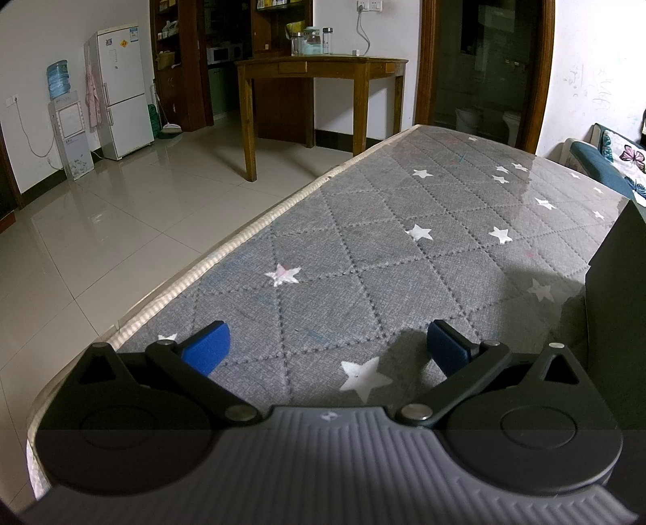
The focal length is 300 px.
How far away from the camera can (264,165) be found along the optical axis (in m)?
2.047

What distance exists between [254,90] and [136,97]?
4.282 ft

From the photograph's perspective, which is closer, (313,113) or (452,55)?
(313,113)

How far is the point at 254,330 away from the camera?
0.159m

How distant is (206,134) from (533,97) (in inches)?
117.14

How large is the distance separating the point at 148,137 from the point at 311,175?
2.096m

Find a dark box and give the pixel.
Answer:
(617, 306)

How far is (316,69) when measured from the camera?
1244 millimetres

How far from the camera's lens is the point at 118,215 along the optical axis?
1.543 meters

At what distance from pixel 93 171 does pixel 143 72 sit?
1274mm

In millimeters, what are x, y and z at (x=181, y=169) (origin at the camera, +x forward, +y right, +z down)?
(2077, -1146, -650)

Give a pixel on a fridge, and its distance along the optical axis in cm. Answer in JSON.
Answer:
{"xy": [121, 89], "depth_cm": 210.2}

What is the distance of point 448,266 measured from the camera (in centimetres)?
20.1

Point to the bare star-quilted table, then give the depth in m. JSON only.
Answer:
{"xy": [363, 258], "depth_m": 0.209}

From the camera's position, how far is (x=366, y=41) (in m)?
1.697

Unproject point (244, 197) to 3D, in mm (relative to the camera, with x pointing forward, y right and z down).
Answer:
(1663, -485, -315)

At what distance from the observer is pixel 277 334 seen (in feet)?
0.515

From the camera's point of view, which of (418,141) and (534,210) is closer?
(534,210)

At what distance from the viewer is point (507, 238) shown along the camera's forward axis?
22.8 cm

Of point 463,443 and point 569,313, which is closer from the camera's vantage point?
point 463,443
